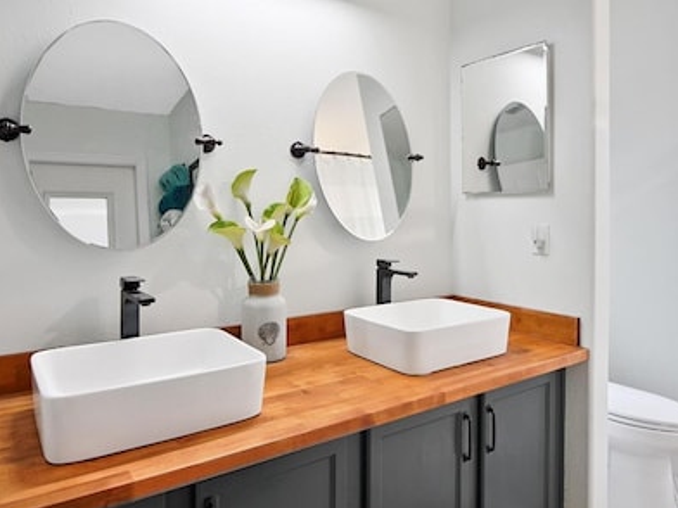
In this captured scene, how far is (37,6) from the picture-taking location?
152 cm

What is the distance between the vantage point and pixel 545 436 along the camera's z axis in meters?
1.96

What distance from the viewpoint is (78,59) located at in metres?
1.57

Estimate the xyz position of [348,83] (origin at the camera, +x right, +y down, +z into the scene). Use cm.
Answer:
(4, -69, 213)

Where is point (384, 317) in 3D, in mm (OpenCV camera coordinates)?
(177, 237, 2026)

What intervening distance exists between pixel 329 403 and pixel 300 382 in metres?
0.19

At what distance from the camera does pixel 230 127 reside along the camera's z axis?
6.10 feet

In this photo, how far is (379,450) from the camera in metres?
1.48

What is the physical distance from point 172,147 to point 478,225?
1.35 m

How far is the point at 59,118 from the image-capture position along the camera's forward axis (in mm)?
1556

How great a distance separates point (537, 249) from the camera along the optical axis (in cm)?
211

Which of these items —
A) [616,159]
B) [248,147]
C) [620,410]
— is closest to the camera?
[248,147]

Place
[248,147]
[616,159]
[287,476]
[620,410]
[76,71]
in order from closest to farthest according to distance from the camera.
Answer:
[287,476] → [76,71] → [248,147] → [620,410] → [616,159]

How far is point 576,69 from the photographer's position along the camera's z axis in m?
1.93

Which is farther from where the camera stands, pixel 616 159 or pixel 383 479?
pixel 616 159

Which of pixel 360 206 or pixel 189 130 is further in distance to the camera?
pixel 360 206

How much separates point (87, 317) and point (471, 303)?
1.56 meters

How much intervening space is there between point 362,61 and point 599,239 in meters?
1.17

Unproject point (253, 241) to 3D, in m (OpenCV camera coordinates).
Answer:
(-0.31, -0.05, 1.94)

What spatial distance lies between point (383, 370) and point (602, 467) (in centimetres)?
101

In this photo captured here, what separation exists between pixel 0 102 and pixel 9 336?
0.65 metres

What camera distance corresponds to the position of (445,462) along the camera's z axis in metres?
1.65
